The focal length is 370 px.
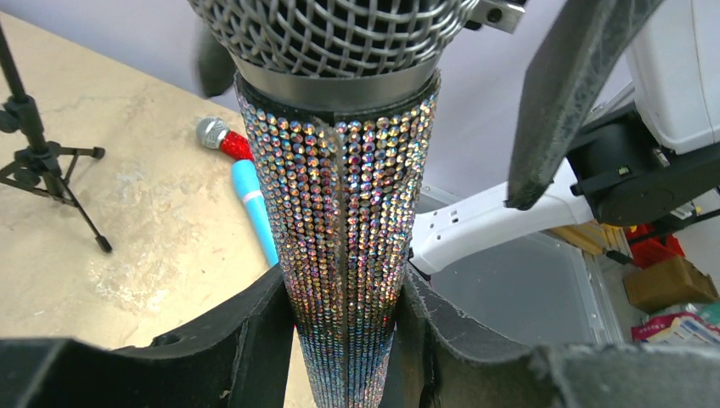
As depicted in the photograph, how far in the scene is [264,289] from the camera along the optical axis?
0.335 ft

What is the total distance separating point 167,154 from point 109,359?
612mm

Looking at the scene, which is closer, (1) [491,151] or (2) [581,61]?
(2) [581,61]

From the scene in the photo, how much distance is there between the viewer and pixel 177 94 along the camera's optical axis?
0.65 metres

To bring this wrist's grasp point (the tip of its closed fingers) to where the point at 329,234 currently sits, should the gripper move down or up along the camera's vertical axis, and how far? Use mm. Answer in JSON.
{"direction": "up", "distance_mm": 19}

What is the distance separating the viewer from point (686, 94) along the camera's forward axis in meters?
0.25

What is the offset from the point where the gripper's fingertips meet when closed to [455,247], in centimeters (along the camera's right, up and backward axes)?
(11.0, -2.2, -26.7)

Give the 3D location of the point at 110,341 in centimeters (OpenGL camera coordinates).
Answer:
(-28.0, -14.7, -39.6)

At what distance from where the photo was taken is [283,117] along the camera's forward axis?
61 mm

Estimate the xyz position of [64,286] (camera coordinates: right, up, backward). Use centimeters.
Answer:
(-34.0, -9.0, -40.8)

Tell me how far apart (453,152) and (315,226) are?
0.67 meters

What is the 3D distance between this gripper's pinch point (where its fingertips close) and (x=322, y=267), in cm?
6.6

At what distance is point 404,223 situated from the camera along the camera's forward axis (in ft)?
0.27

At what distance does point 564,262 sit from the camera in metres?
0.81

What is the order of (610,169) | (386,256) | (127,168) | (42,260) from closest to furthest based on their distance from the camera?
(386,256), (610,169), (42,260), (127,168)

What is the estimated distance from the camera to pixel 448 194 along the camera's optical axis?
2.550 feet

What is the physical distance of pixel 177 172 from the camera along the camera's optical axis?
1.815 ft

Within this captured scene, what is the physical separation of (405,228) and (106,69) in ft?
2.41

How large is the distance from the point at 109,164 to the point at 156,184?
69 mm

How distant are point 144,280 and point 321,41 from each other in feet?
1.60

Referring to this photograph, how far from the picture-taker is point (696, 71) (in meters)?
0.24

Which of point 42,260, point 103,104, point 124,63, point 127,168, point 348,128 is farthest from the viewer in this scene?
point 124,63

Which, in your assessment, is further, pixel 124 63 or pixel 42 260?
pixel 124 63

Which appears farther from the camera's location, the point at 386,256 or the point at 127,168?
the point at 127,168

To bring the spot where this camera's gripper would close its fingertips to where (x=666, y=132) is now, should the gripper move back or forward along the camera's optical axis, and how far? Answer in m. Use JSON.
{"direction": "forward", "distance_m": 0.122}

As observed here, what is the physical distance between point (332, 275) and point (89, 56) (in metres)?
0.76

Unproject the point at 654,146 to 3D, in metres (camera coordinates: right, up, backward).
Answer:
(0.234, 0.049, -0.293)
